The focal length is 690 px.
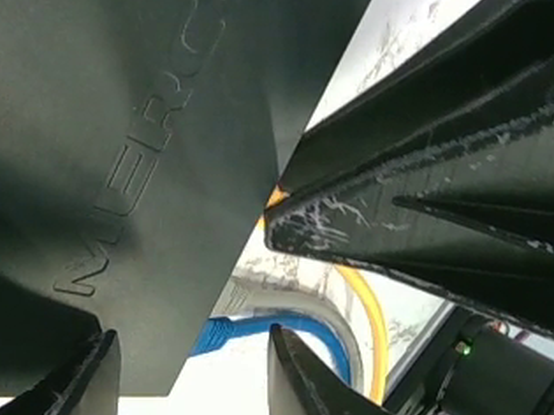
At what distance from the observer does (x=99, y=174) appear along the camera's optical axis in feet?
0.41

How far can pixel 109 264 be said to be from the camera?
0.14m

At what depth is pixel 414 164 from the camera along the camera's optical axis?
157 millimetres

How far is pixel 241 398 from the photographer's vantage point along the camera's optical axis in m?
0.27

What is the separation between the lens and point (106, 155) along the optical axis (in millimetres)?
125

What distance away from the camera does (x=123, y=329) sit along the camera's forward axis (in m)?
0.15

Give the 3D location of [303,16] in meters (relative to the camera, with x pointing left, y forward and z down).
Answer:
(-0.005, 0.155, -0.041)

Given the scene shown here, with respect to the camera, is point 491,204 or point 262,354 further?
point 262,354

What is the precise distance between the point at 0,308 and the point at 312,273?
6.44 inches

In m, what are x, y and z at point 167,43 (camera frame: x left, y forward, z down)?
(0.020, 0.126, -0.030)

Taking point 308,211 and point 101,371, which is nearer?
point 101,371

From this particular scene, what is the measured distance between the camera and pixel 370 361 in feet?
1.19

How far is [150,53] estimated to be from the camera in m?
0.12

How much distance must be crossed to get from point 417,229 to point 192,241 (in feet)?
0.18

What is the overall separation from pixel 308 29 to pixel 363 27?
0.07m

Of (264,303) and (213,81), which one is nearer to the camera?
(213,81)

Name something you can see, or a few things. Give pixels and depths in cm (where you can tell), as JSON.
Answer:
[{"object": "switch", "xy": [80, 90], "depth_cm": 11.4}, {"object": "blue plug", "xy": [210, 336]}]

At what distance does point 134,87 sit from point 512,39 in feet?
0.30
